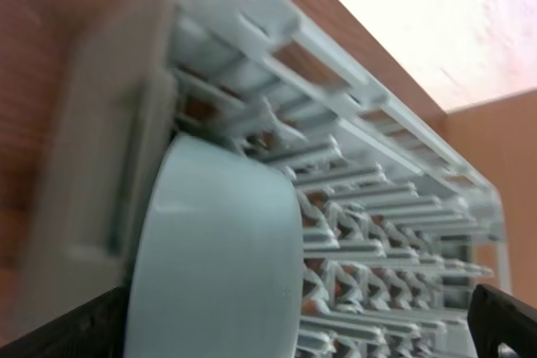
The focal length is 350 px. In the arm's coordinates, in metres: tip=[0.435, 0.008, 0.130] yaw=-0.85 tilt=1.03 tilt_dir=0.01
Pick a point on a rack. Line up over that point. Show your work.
Rack: at (383, 202)
Going straight down, the gripper lands at: (109, 301)
Error right in the picture ≈ 0.239 m
Error up in the picture ≈ 0.093 m
Picture right, in the arm's axes = (cos(yaw), sin(yaw)) = (cos(-0.85), sin(-0.85)) = (0.660, -0.751)
Picture up, in the arm's axes = (-sin(yaw), cos(yaw)) = (0.751, 0.660)
Move = error right × picture right + error up × picture up = 0.239 × (0.660, -0.751) + 0.093 × (0.751, 0.660) = (0.228, -0.118) m
New position = tip + move = (0.435, 0.008) + (0.228, -0.118) = (0.663, -0.110) m
Distance to move = √(0.228² + (-0.118)²) = 0.257 m
Lined up before the move (within 0.02 m)? 0.257 ≥ 0.02, so no
